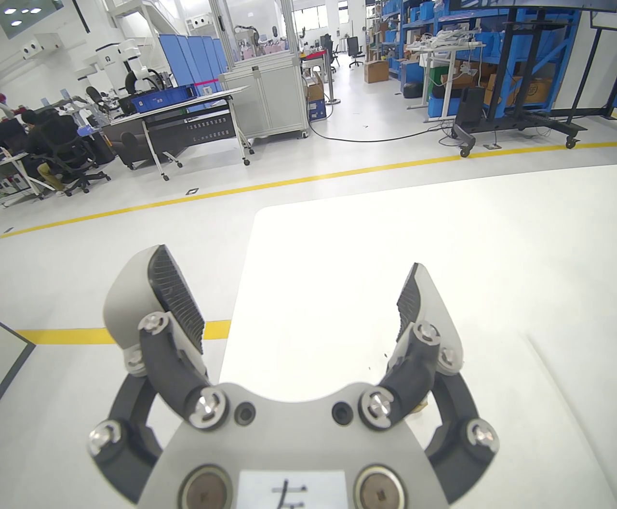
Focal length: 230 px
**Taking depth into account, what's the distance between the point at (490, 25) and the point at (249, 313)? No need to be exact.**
367 cm

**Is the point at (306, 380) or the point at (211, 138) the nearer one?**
the point at (306, 380)

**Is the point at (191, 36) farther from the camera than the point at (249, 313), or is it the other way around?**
the point at (191, 36)

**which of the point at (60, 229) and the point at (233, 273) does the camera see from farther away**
the point at (60, 229)

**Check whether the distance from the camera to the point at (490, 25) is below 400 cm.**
yes

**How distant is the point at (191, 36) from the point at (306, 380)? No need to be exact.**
690 cm

